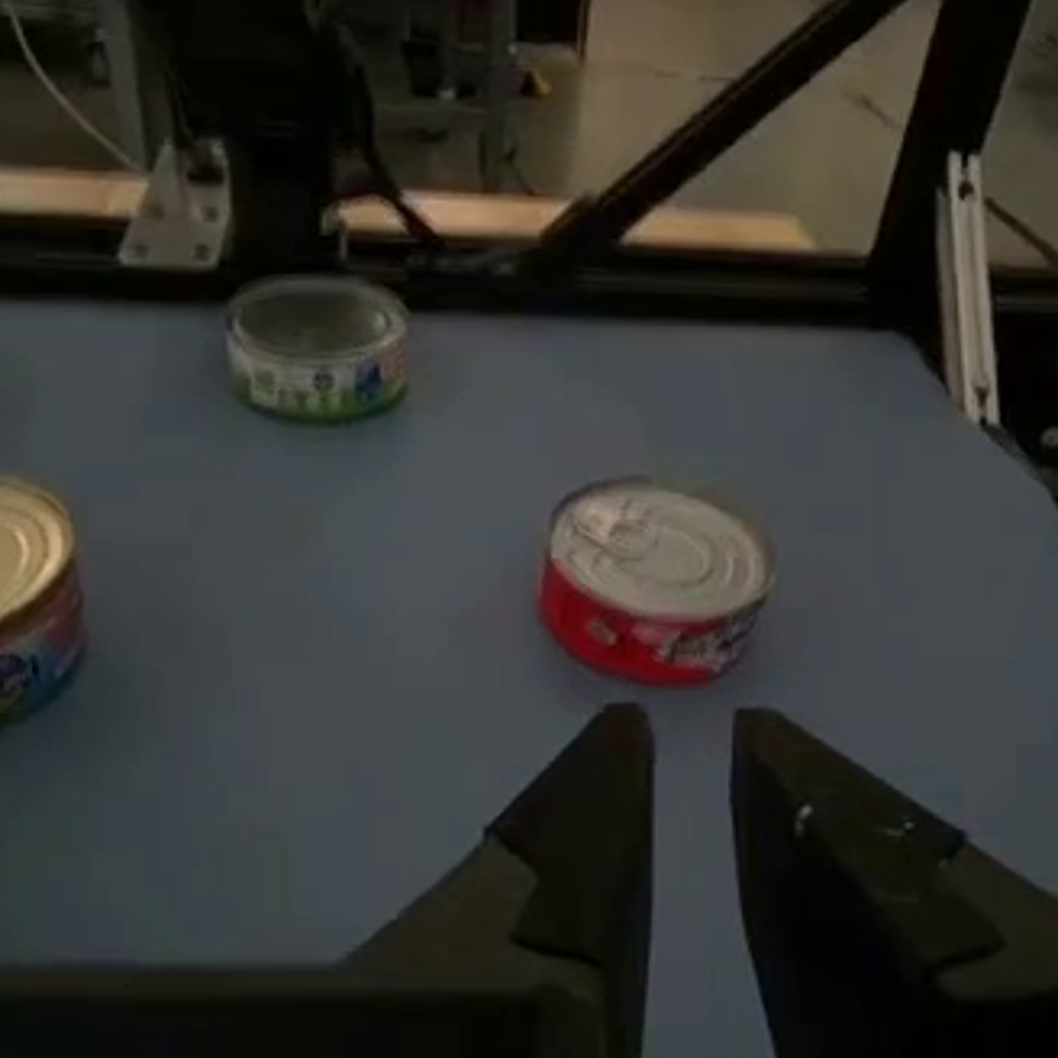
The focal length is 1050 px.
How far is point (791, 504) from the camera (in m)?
0.47
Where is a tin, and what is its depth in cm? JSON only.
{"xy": [656, 582], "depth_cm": 36.2}
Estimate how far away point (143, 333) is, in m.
0.51
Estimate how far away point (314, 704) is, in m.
0.34
